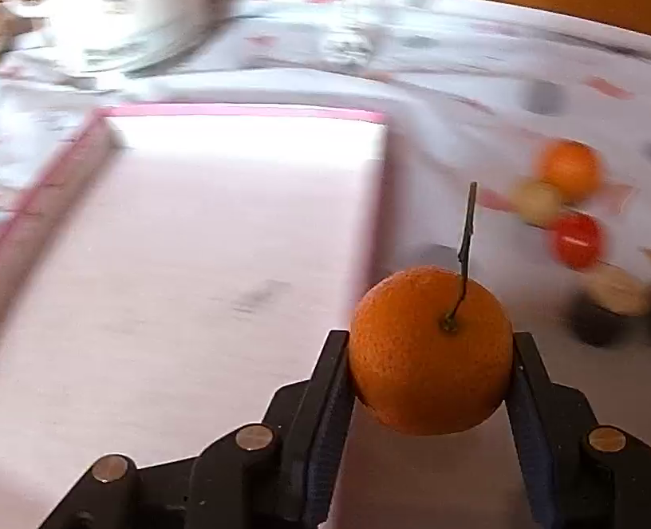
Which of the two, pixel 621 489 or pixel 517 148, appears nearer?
pixel 621 489

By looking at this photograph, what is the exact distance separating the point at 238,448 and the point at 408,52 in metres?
0.377

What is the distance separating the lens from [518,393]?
9.6 centimetres

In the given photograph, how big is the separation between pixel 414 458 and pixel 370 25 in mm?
393

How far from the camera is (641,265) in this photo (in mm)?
222

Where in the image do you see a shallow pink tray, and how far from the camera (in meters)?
(241, 122), 0.284 meters

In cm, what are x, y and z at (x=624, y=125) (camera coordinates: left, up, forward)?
(-21.6, 10.0, 29.9)

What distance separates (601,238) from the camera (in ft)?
0.696

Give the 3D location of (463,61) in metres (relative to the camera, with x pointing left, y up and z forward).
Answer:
(-0.111, 0.169, 0.371)

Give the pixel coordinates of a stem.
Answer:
(463, 254)

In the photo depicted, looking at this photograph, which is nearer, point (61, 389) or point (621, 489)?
point (621, 489)

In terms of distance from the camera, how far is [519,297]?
0.210 meters

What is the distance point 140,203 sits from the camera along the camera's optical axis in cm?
26.5

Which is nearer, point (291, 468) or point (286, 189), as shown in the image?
point (291, 468)

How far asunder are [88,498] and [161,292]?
0.160 m

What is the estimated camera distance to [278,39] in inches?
16.04

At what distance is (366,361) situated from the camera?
10.4 cm

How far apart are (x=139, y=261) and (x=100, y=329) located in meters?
0.042

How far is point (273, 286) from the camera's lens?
0.220 metres
